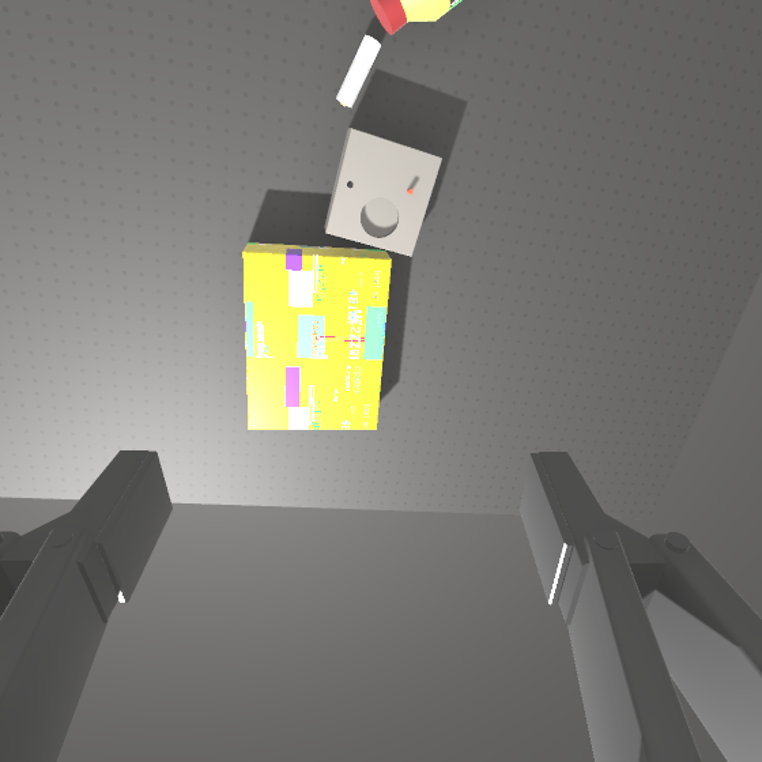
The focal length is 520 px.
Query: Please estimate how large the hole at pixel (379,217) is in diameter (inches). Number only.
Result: 1.3
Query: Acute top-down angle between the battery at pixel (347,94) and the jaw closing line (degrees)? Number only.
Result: 61
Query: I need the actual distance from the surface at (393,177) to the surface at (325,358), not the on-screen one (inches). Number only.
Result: 6.5
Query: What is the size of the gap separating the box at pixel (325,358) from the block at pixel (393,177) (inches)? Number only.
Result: 0.2
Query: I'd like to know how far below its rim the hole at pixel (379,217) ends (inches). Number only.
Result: 0.3
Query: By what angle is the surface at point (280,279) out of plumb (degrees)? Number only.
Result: 90
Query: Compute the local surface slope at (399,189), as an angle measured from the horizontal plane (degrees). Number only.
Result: 1
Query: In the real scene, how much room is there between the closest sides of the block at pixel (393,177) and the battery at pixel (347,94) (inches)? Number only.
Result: 0.6
